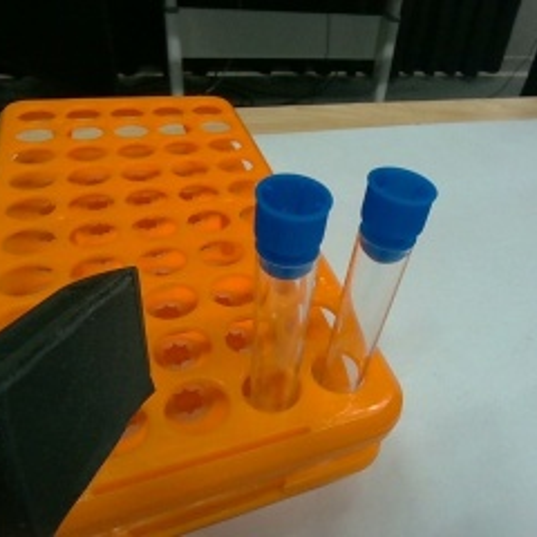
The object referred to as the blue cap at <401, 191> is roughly 23 mm long.
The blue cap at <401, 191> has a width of 14 mm.
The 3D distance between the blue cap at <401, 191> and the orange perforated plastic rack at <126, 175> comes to 170 mm.
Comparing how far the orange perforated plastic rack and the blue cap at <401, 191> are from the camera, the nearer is the blue cap.
